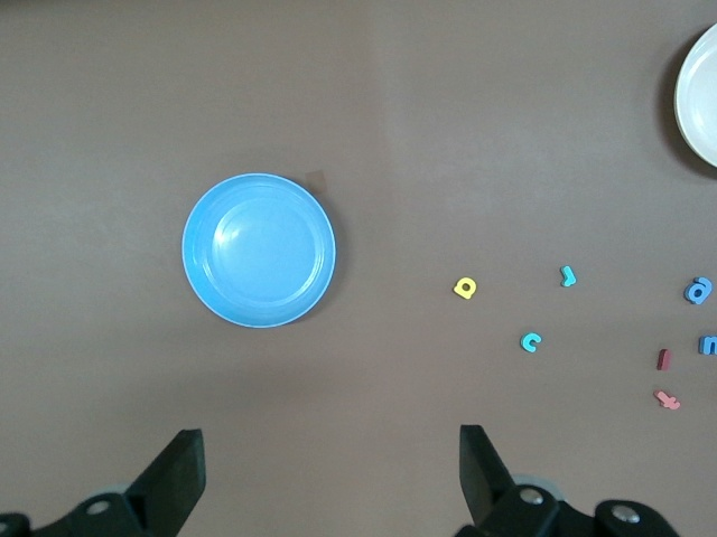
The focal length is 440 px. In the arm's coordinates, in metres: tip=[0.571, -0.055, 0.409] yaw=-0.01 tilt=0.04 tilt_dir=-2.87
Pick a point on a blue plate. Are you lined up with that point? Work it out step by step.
Blue plate: at (259, 250)
Where the gripper would land: (365, 289)
Offset right in the picture ~ -0.140 m
Offset up in the picture ~ 0.056 m
Picture right, in the arm's axes = (cos(yaw), sin(yaw)) = (cos(-0.01), sin(-0.01)) = (1.000, -0.010)
Picture up, in the arm's axes = (-sin(yaw), cos(yaw)) = (0.010, 1.000)
Move = offset right * picture right + offset up * picture up = -0.140 * (1.000, -0.010) + 0.056 * (0.010, 1.000) = (-0.139, 0.057) m
New position = tip + move = (0.571, -0.055) + (-0.139, 0.057) = (0.432, 0.002) m
Distance to move = sqrt((-0.139)**2 + 0.057**2) = 0.150 m
Lined up (within 0.02 m)? 0.150 >= 0.02, so no
